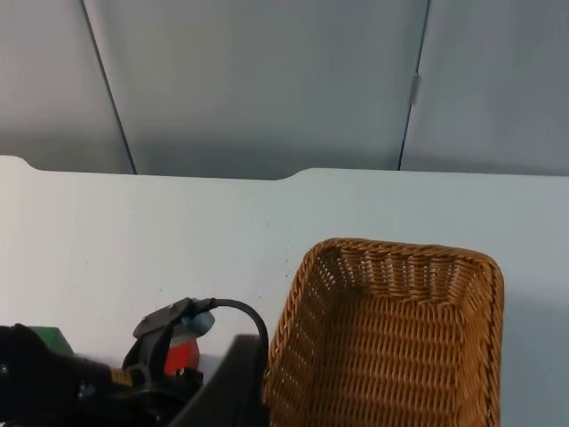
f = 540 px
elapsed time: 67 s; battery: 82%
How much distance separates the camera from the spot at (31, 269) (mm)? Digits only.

656

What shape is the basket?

The basket is roughly rectangular with rounded corners.

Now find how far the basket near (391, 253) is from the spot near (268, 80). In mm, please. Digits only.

311

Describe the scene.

A brown woven basket sits on a white table in front of grey panels. A black gripper reaches in from the lower left, with a red object and a green object partly hidden behind it.

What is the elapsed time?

67 s

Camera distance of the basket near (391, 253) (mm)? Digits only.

531

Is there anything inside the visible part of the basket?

No, it looks empty.

